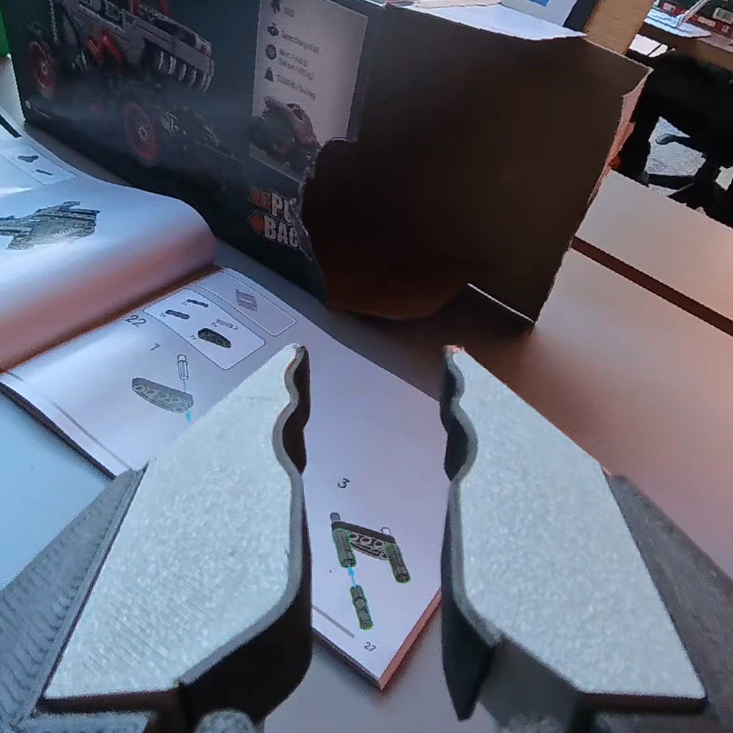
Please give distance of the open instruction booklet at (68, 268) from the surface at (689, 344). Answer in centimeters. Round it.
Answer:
35 centimeters
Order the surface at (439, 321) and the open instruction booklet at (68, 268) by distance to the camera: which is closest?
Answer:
The open instruction booklet at (68, 268)
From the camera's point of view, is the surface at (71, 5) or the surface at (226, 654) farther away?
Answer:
The surface at (71, 5)
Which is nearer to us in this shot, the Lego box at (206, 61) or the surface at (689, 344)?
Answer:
The Lego box at (206, 61)
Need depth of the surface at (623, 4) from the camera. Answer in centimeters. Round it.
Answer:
33 centimeters
